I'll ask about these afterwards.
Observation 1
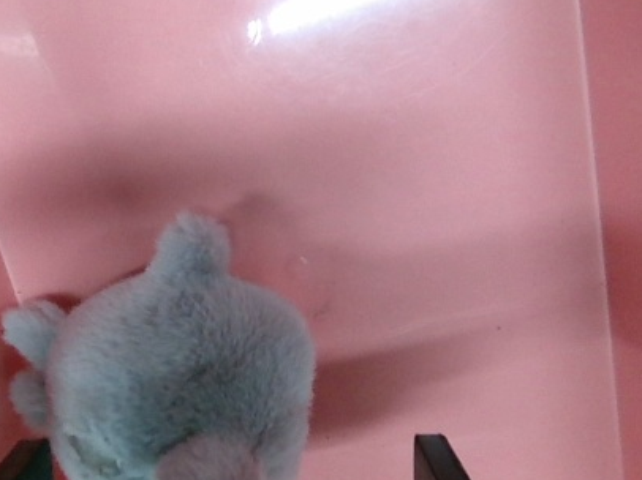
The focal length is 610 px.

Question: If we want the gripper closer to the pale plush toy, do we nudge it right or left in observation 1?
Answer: left

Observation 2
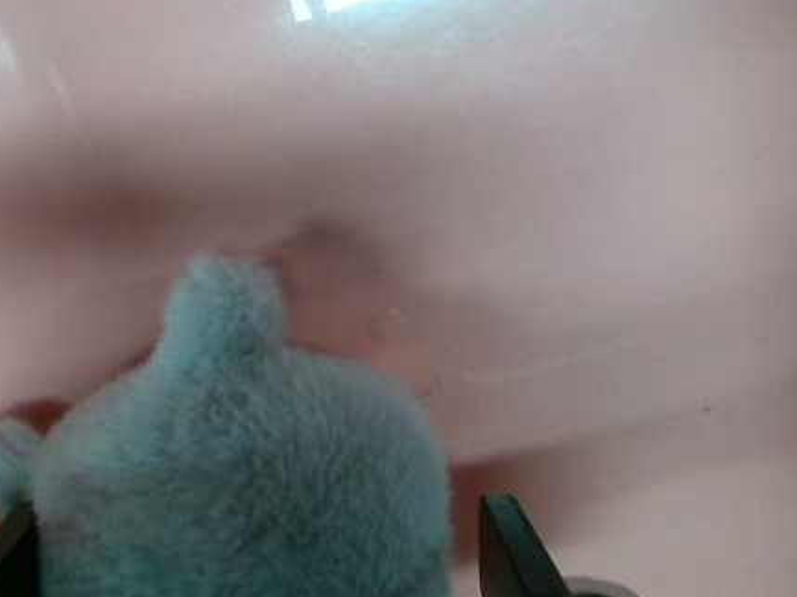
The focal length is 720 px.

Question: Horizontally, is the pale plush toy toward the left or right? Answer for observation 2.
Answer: left

